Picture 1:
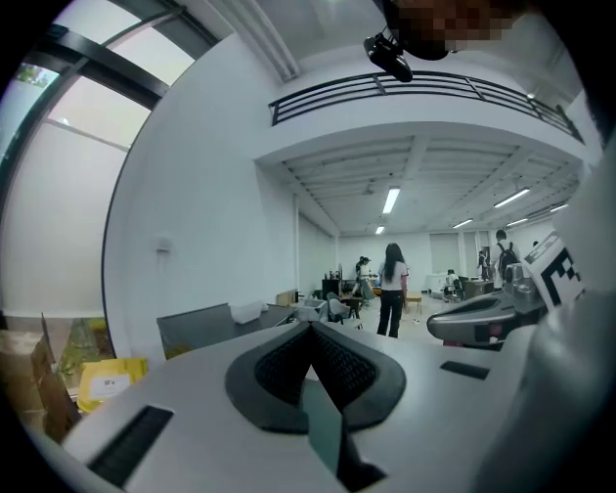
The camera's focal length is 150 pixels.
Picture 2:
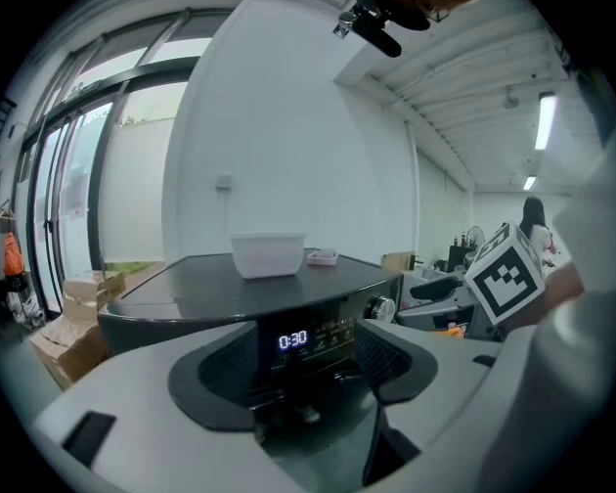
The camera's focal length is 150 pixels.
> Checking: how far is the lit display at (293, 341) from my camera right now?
0.6 feet.
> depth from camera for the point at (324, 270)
1.2 feet from the camera.
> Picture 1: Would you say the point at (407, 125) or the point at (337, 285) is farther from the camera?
I'd go with the point at (337, 285).
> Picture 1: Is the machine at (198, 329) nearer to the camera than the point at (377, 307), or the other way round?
Pretty sure it's the machine at (198, 329).
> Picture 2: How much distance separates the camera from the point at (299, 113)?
3.0 feet or so.
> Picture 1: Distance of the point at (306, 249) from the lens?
11.4 feet, roughly.
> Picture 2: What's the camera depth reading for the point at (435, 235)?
Roughly 7.2 feet from the viewpoint.
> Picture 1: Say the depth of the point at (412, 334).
Its depth is about 7.7 feet.
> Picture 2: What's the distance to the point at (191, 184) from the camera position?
The point at (191, 184) sits about 2.3 feet away.
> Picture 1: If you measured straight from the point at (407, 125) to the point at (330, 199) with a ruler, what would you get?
roughly 8.0 feet
